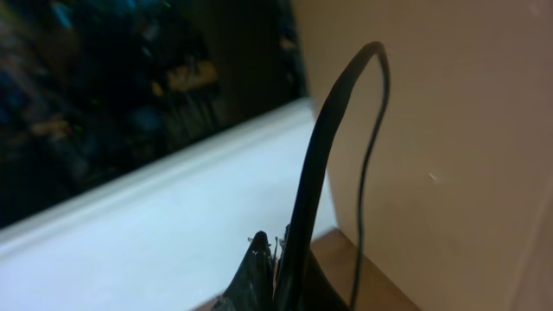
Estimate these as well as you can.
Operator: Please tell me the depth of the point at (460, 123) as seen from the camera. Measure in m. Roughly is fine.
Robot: About 0.33 m.
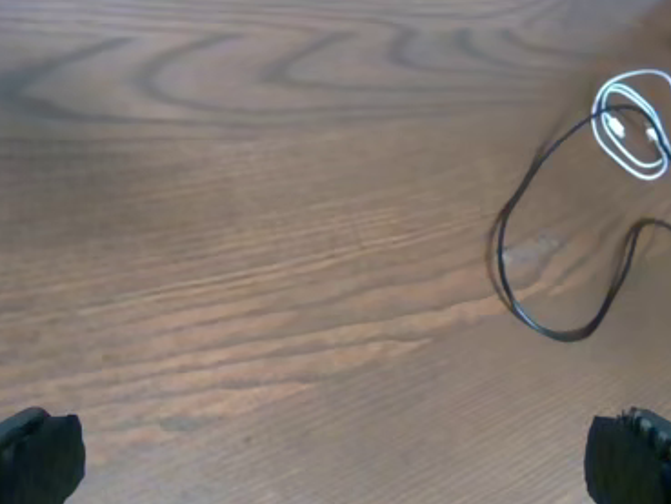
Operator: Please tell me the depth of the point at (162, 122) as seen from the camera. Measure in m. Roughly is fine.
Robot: About 0.43 m.
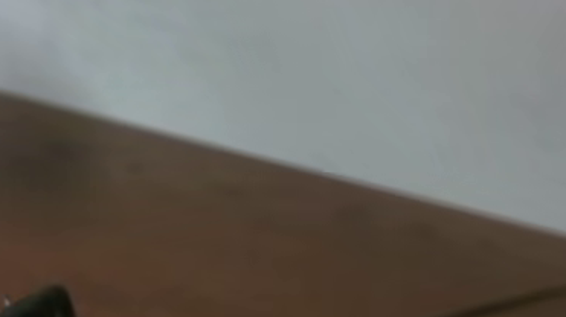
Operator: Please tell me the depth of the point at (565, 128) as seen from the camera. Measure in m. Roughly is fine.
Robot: About 0.56 m.
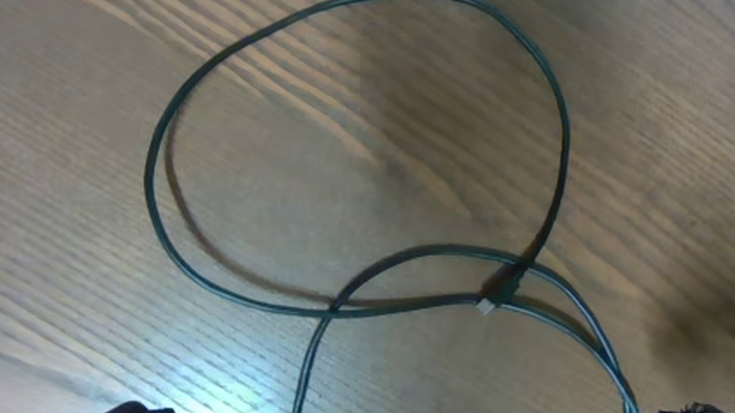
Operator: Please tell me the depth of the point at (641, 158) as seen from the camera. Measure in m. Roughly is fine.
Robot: About 0.34 m.
